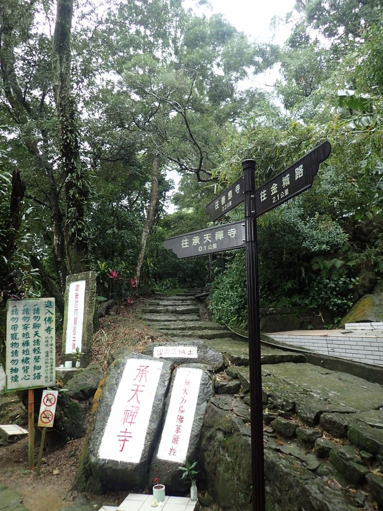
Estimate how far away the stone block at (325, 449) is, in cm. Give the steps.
Edges: (329, 439), (317, 457)
Physical size ≈ 18.3 cm
Apparent size = sqrt((329 - 317)^2 + (457 - 439)^2) = 22 px
Focal length ≈ 300 px
Distance = focal length * physical size / apparent size = 300 * 18.3 / 22 = 249.5 cm
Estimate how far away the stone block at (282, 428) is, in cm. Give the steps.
Edges: (270, 422), (295, 431)
Physical size ≈ 26.4 cm
Apparent size = sqrt((295 - 270)^2 + (431 - 422)^2) = 27 px
Distance = focal length * physical size / apparent size = 300 * 26.4 / 27 = 293.3 cm
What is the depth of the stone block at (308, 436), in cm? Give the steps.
Edges: (295, 431), (322, 435)
Physical size ≈ 25.2 cm
Apparent size = sqrt((322 - 295)^2 + (435 - 431)^2) = 27 px
Distance = focal length * physical size / apparent size = 300 * 25.2 / 27 = 280.0 cm
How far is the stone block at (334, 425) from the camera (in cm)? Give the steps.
Edges: (318, 424), (348, 424)
Physical size ≈ 27.6 cm
Apparent size = 348 - 318 = 30 px
Distance = focal length * physical size / apparent size = 300 * 27.6 / 30 = 276.0 cm
